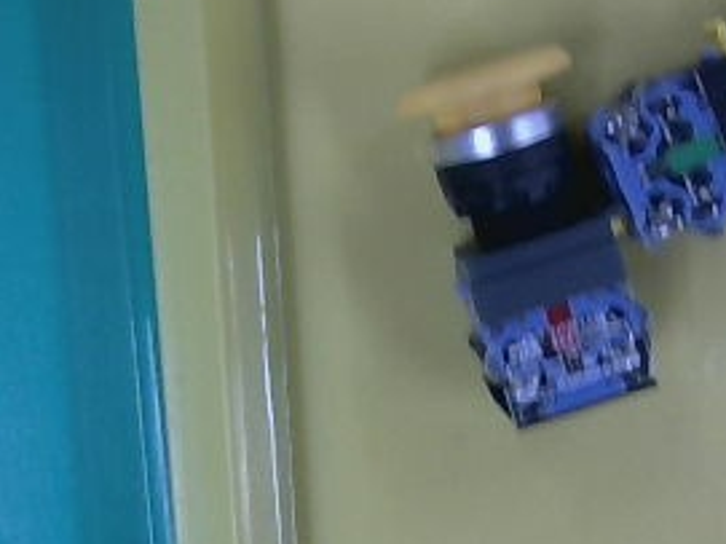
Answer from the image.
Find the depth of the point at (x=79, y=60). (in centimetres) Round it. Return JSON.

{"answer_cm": 29}

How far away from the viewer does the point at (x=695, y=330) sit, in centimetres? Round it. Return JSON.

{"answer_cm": 30}

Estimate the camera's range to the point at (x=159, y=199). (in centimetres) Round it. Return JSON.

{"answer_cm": 26}

